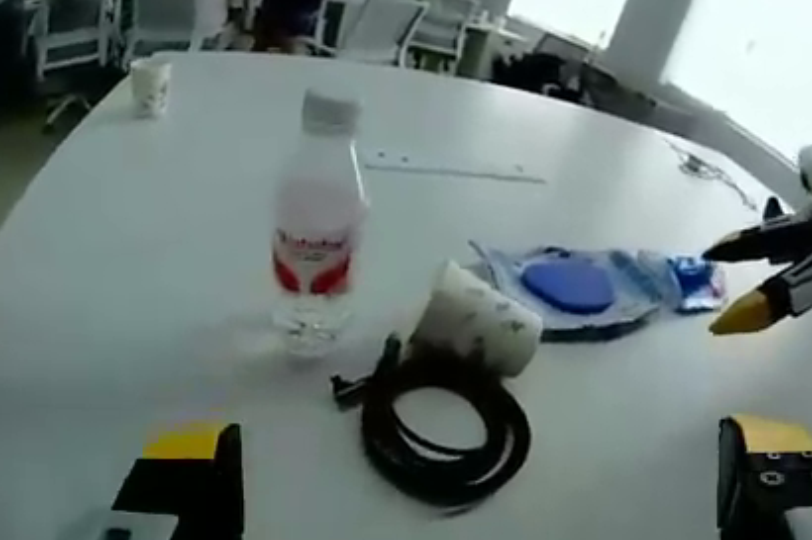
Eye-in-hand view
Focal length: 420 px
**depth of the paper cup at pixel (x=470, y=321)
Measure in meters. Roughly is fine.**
0.27 meters

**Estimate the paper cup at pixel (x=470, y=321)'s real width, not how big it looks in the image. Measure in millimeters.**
48 millimeters

